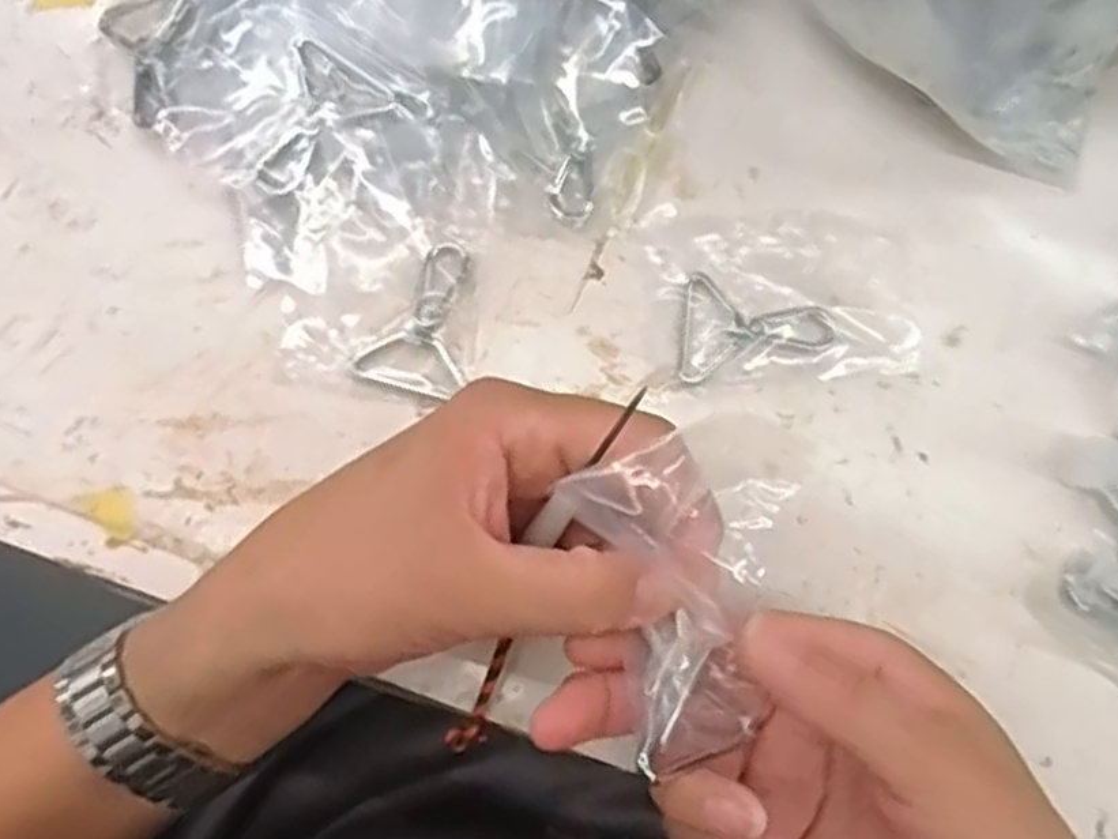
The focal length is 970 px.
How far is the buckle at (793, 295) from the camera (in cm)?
39.4
